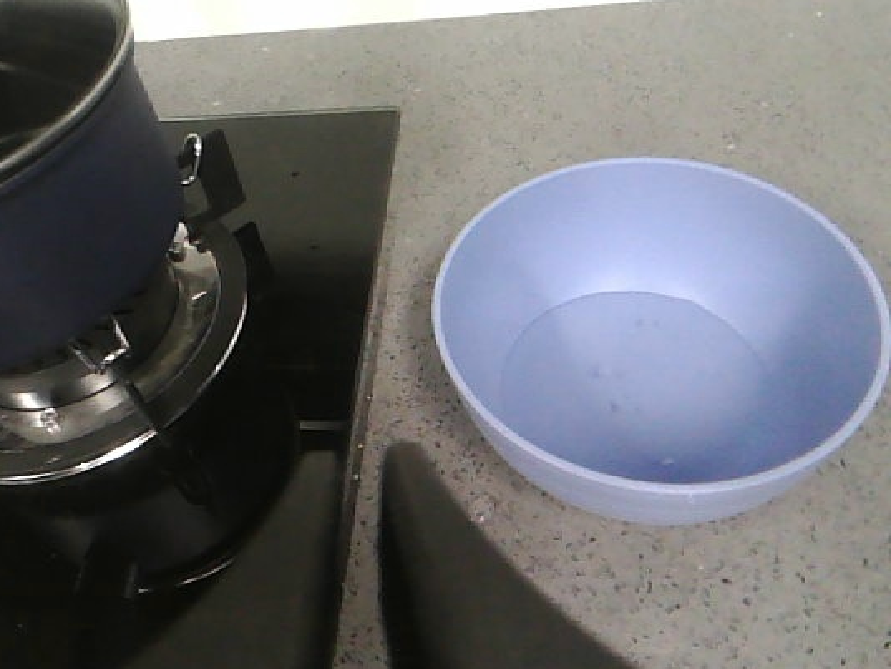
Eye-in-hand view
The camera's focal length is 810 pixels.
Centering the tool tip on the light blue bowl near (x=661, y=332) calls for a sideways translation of 13.0 cm to the right.
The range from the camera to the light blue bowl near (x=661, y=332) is 35.3 cm.
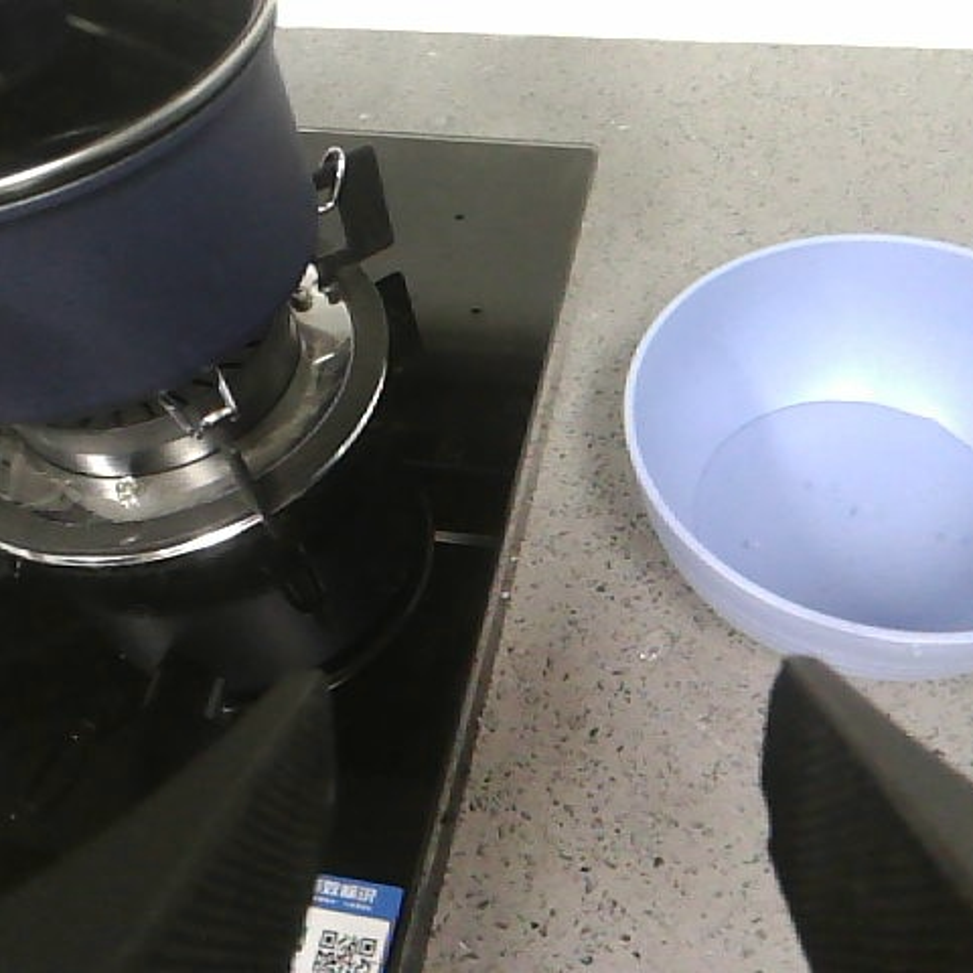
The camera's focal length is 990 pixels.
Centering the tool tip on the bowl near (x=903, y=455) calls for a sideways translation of 12.6 cm to the right.
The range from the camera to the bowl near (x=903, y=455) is 35.4 cm.
